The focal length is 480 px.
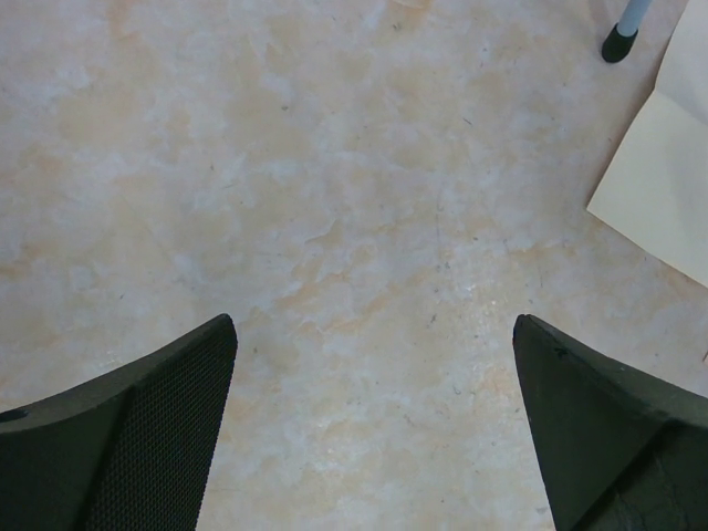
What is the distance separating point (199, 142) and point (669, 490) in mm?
316

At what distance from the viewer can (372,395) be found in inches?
12.77

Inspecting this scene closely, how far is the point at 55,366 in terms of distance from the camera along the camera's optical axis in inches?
12.03

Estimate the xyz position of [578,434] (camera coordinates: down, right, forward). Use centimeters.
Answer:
(3.7, 4.9, 10.1)

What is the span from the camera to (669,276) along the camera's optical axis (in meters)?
0.351

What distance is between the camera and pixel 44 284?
0.307m

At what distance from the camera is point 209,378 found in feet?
0.414

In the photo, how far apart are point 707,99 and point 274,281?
1.194 ft

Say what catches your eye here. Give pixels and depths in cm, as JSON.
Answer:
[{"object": "letter", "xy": [707, 156], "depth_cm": 36.0}]

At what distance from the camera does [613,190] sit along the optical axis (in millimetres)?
350

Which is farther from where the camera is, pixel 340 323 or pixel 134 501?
pixel 340 323

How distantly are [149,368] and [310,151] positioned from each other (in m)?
0.248

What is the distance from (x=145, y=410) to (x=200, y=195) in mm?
247

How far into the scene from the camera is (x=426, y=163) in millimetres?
336

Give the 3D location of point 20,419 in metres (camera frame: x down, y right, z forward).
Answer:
(0.024, -0.051, 0.074)

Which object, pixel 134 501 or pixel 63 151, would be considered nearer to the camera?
pixel 134 501

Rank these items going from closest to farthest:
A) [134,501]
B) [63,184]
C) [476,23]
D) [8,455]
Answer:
[8,455] < [134,501] < [63,184] < [476,23]

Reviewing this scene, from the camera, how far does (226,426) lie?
0.314m
